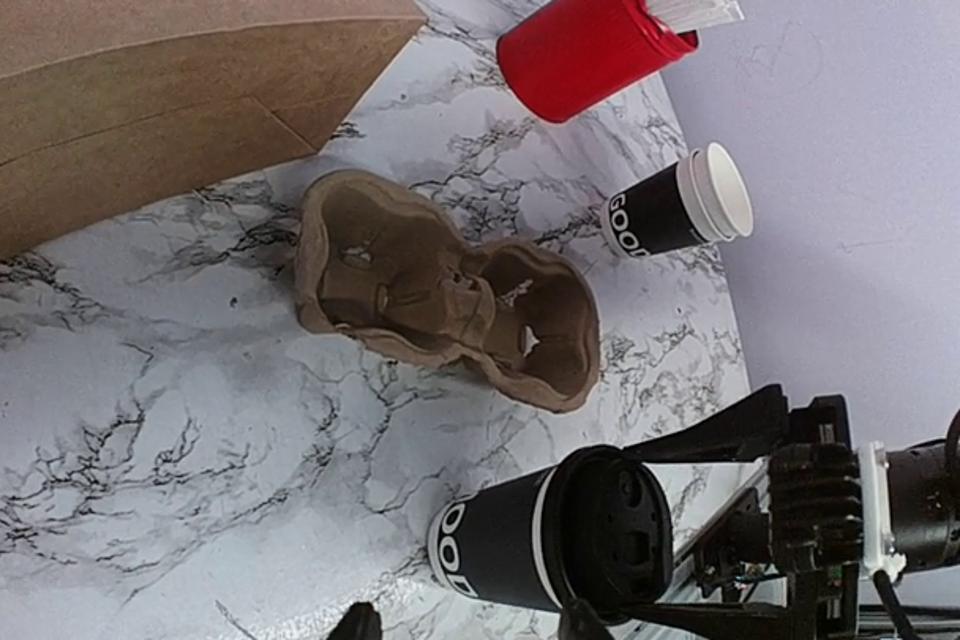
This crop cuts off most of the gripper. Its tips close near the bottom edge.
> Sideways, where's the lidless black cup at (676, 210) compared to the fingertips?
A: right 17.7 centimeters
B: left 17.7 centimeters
A
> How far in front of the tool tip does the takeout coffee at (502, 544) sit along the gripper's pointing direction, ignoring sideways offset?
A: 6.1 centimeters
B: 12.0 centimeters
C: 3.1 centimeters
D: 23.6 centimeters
B
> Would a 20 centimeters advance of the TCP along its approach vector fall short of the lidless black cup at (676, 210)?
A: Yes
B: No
A
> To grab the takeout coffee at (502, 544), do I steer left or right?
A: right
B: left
A
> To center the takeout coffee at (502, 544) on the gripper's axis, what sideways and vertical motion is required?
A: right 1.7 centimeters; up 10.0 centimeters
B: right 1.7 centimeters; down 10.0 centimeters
B
